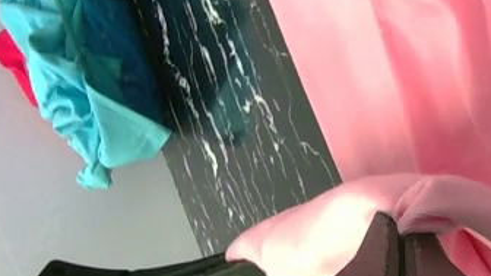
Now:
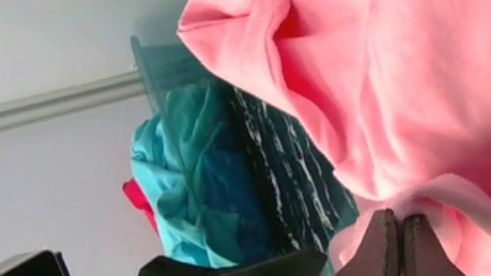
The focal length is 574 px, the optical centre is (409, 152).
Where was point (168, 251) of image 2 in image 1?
[42, 99]
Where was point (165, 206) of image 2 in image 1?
[38, 42]
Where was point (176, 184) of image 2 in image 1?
[51, 23]
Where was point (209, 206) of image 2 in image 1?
[89, 49]
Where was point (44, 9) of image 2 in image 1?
out of view
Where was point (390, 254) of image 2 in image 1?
on the gripper
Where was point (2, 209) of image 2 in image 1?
out of view
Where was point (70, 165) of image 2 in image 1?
out of view
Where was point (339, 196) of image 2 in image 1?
out of view
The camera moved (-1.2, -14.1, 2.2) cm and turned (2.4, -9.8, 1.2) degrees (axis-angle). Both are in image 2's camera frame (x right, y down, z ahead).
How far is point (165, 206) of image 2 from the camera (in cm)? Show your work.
Match in image 1: (38, 42)
Lens distortion: small
Corrected for the turn = (38, 42) rotated by (-2.4, 9.8, -1.2) degrees = (165, 81)
Disparity in y = 81 - 206 = -125 px
Pixels from centre = 81 - 152 = -71 px
Depth = (focal length * move down - pixels from centre * move ahead) / disparity = (574 * (-14.1) - (-71) * 2.2) / (-125) = (-8093.4 - (-156.2)) / (-125) = -7937.2 / (-125) = 63.5 cm
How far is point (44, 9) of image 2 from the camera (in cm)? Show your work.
Match in image 1: out of view, so can't triangulate
Depth ≈ 59.4 cm
